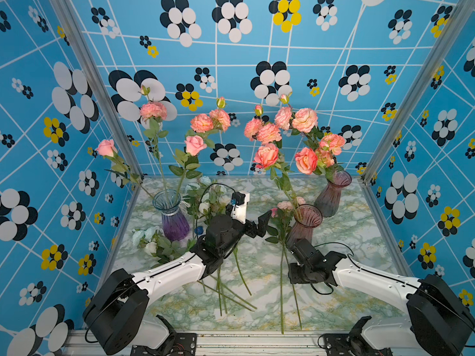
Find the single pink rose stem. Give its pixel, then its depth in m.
(306, 158), 0.686 m
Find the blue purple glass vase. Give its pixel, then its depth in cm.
(167, 201), 90.6 cm
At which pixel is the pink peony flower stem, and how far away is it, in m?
(305, 119), 0.739 m
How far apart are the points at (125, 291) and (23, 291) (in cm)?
35.5
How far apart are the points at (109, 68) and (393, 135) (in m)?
1.162
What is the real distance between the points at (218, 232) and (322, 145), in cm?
40.4
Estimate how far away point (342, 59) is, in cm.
83.6
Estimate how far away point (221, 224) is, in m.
0.607
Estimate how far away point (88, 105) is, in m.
0.871
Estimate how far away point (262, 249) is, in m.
0.970
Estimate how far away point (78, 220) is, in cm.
81.6
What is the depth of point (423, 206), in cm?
88.8
